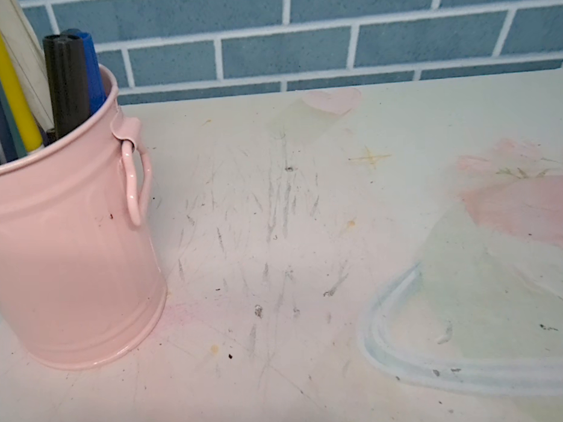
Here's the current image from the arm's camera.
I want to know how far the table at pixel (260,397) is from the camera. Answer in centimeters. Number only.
19
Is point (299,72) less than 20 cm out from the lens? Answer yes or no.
no
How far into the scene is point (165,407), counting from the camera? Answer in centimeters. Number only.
18
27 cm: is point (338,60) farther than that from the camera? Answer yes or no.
yes
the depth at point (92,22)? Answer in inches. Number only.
14
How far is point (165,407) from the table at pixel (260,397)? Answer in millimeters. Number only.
47
